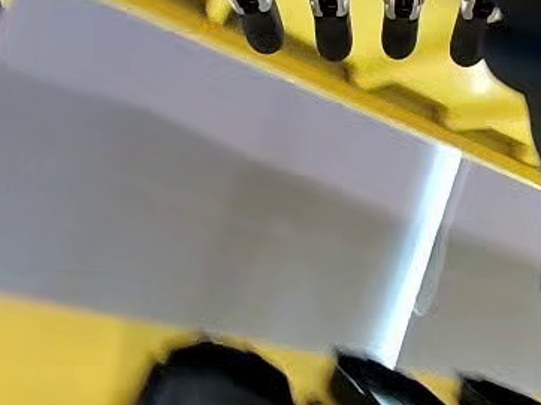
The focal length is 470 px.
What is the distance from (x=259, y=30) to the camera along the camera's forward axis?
0.193 metres

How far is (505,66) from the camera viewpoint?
0.200 ft

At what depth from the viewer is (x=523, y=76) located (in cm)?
5.9

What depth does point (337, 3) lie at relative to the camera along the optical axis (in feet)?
0.625
